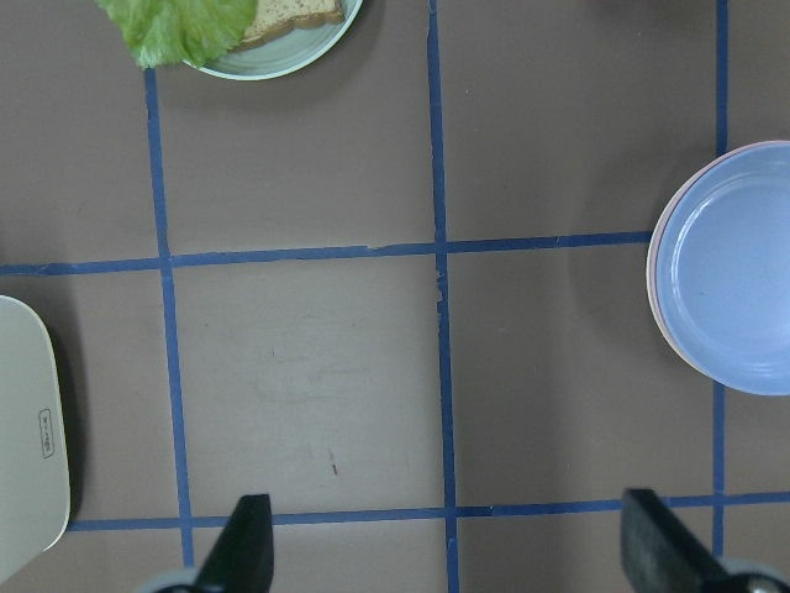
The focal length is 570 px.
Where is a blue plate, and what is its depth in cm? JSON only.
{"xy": [722, 252], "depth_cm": 48.7}
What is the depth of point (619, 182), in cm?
48.7
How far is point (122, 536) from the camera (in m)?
0.523
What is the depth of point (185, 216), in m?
0.494
